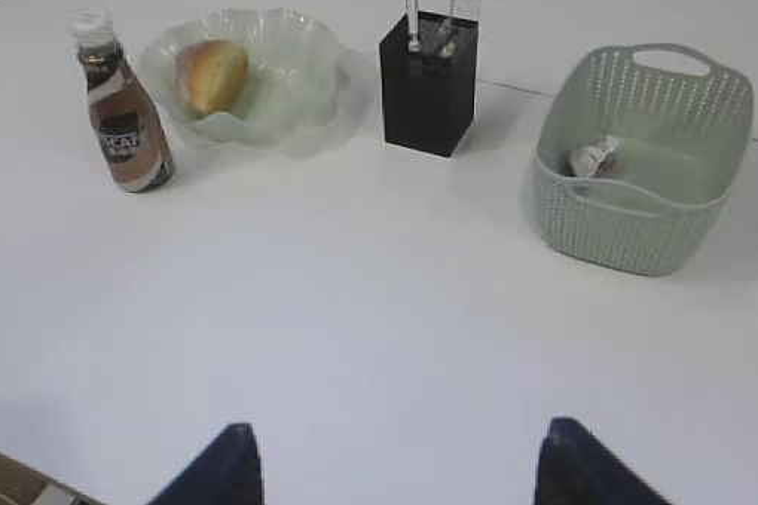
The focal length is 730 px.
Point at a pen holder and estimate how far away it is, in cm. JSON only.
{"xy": [425, 85], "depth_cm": 67.2}
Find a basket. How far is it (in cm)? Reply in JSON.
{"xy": [641, 219], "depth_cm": 54.6}
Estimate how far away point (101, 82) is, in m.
0.62
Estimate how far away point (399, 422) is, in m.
0.52
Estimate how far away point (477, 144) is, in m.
0.73
